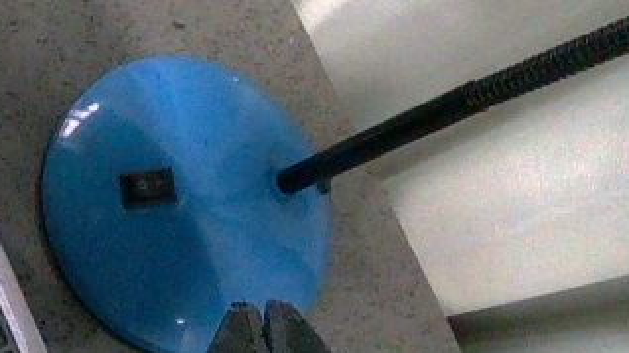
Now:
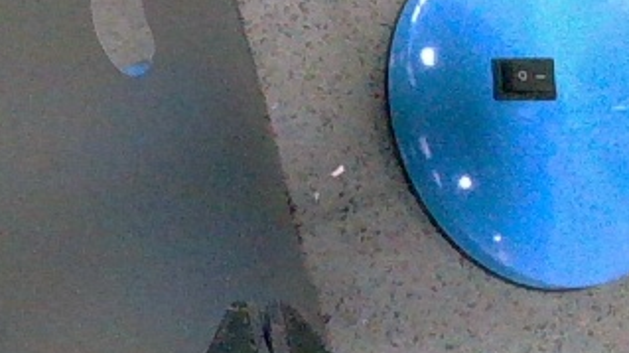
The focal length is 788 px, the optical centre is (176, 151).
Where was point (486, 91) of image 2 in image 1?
[118, 203]
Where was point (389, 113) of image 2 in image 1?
[46, 231]
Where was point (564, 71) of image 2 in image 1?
[193, 172]
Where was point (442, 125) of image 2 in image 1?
[90, 235]
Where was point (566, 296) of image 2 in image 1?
out of view
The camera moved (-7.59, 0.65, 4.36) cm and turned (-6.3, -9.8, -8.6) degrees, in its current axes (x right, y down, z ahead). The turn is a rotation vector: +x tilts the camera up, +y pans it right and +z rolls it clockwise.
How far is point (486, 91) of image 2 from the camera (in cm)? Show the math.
In image 1: (118, 203)
Lens distortion: small
Corrected for the turn = (118, 203) rotated by (6.3, 9.8, 8.6) degrees = (252, 117)
Parallax in x = 252 - 486 = -234 px
Pixels from centre = 252 - 176 = 76 px
Depth = (focal length * move right - pixels from centre * move ahead) / parallax = (788 * (-7.59) - 76 * 4.36) / (-234) = (-5980.92 - 331.36) / (-234) = -6312.28 / (-234) = 27.0 cm
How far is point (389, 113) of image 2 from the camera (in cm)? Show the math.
In image 1: (46, 231)
Lens distortion: small
Corrected for the turn = (46, 231) rotated by (6.3, 9.8, 8.6) degrees = (178, 134)
Parallax in x = 178 - 389 = -211 px
Pixels from centre = 178 - 176 = 2 px
Depth = (focal length * move right - pixels from centre * move ahead) / parallax = (788 * (-7.59) - 2 * 4.36) / (-211) = (-5980.92 - 8.72) / (-211) = -5989.64 / (-211) = 28.4 cm
